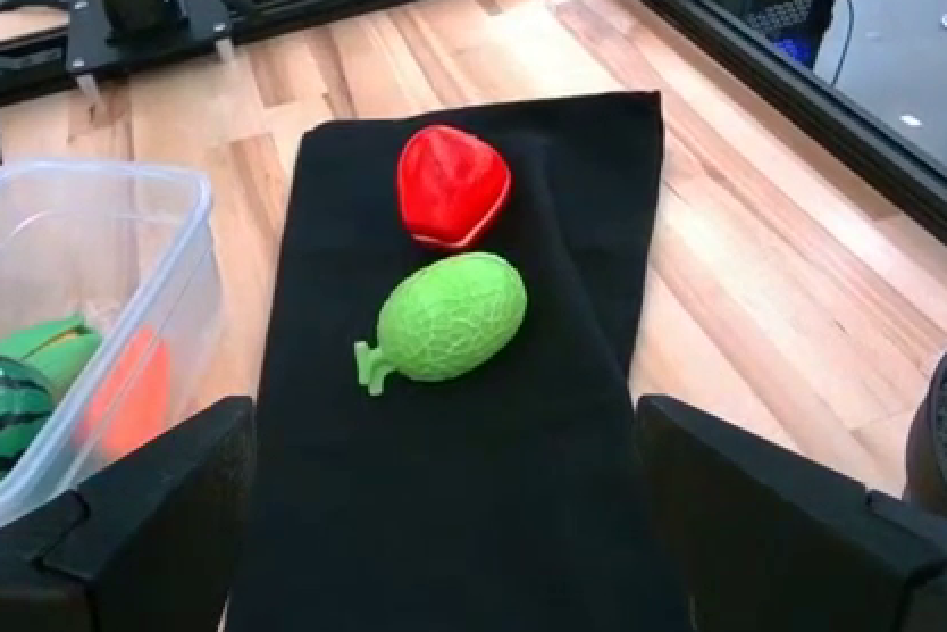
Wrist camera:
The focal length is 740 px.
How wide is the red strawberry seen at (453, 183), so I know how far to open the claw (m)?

0.058 metres.

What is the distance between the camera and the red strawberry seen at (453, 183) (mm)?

365 millimetres.

